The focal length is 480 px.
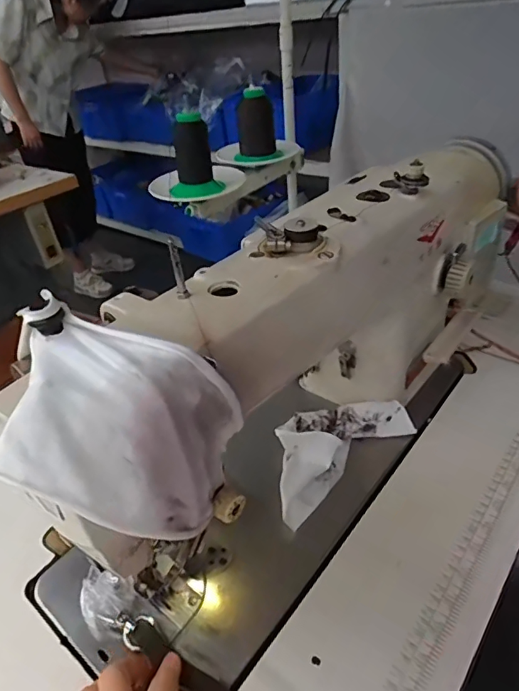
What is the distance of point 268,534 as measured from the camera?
1.388 ft

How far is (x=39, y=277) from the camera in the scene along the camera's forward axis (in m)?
1.66

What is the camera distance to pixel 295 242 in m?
0.35

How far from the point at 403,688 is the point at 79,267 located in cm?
225.5

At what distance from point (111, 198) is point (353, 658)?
266.1 centimetres

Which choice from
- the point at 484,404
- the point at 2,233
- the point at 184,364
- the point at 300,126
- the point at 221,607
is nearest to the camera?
the point at 184,364

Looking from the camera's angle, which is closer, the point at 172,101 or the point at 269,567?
the point at 269,567

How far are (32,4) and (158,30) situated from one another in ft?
1.54

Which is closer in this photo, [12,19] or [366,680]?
[366,680]

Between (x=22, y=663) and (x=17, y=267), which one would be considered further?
(x=17, y=267)

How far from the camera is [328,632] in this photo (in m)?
0.35

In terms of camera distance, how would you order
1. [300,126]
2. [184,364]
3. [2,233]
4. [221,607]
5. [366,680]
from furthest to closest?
[300,126]
[2,233]
[221,607]
[366,680]
[184,364]

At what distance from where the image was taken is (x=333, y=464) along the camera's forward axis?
464mm

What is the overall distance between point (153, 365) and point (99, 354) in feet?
0.10

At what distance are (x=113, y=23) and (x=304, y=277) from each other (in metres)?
2.26

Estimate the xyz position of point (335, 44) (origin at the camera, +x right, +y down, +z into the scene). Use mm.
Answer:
(223, -882, 1396)

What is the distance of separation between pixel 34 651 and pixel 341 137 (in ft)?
4.86

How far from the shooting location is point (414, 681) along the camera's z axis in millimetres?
325

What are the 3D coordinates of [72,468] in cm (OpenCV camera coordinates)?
(-8.4, 5.6, 21.8)

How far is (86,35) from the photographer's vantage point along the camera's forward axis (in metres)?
1.82

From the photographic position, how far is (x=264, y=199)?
224.9 centimetres

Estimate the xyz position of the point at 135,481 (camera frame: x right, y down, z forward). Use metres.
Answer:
(-0.059, 0.065, 0.232)

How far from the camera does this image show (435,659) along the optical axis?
1.096ft
